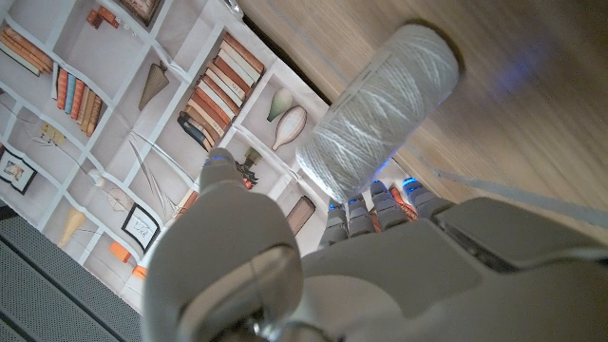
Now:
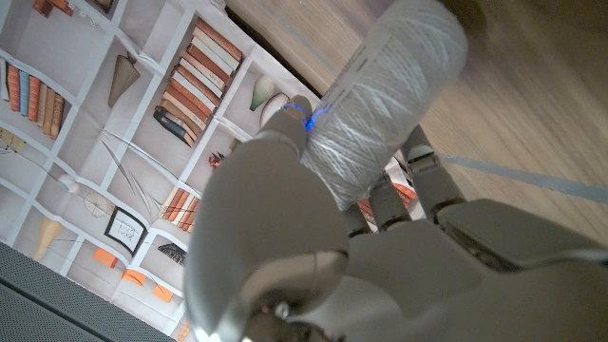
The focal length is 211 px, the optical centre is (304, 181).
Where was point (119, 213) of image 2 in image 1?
[137, 209]
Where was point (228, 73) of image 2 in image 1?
[249, 84]
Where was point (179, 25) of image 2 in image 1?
[208, 38]
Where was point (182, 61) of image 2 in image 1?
[208, 71]
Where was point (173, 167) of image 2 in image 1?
[190, 170]
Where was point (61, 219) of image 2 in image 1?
[85, 211]
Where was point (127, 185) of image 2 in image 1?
[147, 184]
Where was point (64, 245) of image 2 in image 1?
[85, 235]
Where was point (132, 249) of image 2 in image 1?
[144, 246]
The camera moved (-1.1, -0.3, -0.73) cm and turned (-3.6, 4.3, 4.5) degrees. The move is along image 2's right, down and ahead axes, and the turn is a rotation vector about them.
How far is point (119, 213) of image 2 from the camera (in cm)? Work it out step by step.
Match in image 1: (137, 209)
Lens distortion: small
Corrected for the turn = (137, 209) rotated by (3.6, -4.3, -4.5) degrees = (114, 211)
Parallax in x = 114 - 119 = -5 px, too small to triangulate
Estimated depth ~ 59.4 cm
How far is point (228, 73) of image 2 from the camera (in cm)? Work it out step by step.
Match in image 1: (249, 84)
Lens distortion: small, but non-square pixels can throw off triangulation
Estimated depth ~ 50.4 cm
